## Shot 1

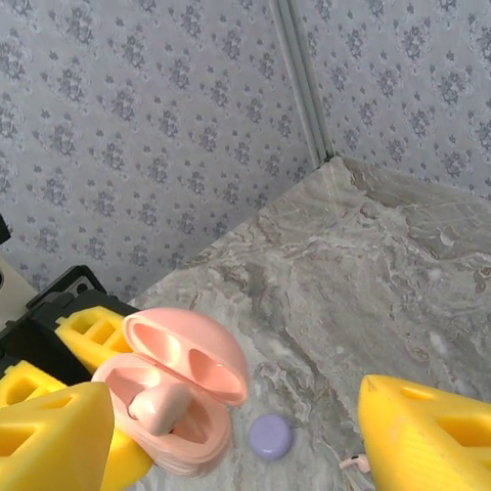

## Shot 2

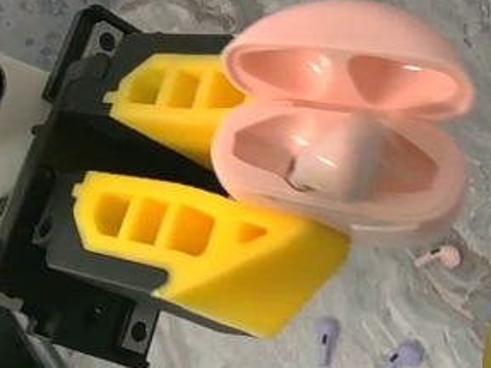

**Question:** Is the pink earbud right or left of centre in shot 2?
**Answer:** right

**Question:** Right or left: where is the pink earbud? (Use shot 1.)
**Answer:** left

